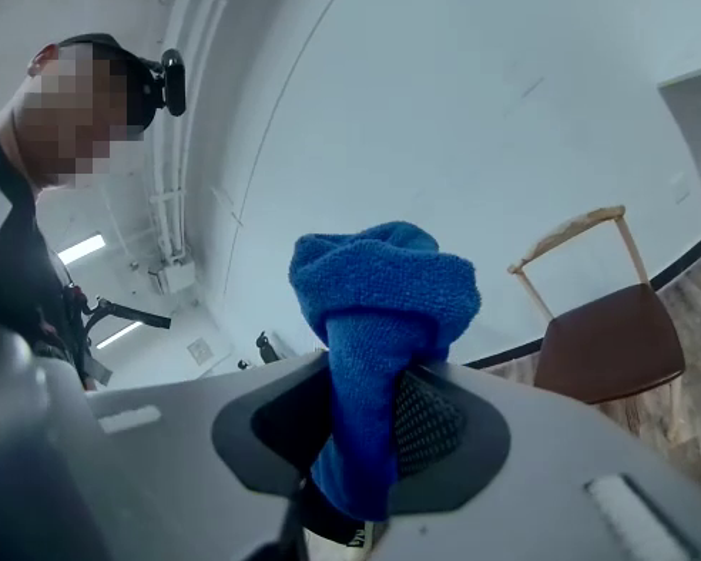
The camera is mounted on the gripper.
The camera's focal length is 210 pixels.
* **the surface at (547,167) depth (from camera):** 56.2 cm.
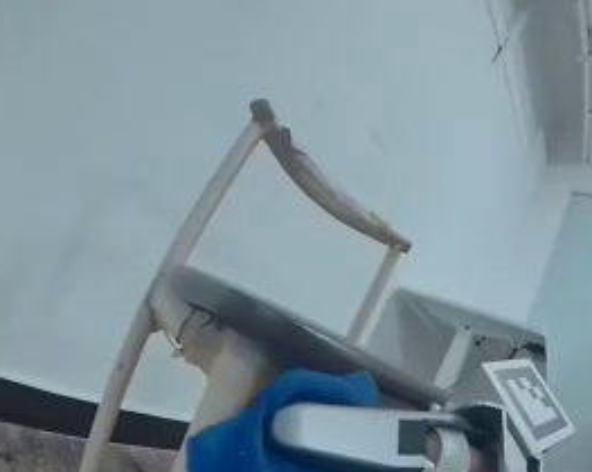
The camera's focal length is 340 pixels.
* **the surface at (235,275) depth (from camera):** 86.8 cm.
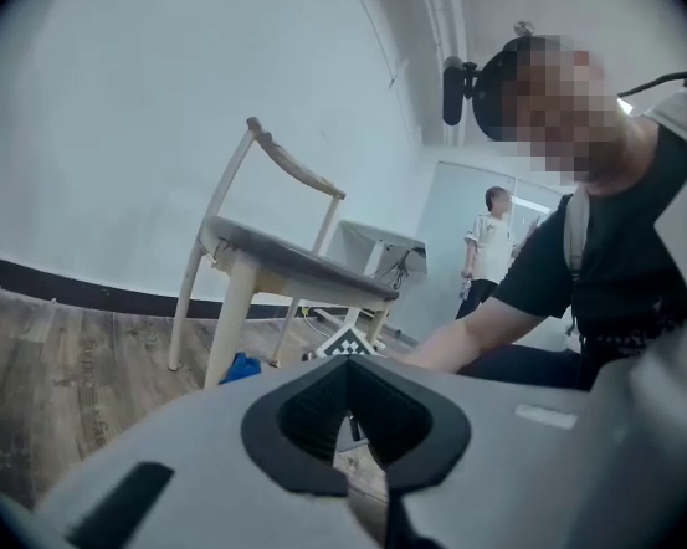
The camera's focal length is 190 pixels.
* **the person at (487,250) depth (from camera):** 142.2 cm.
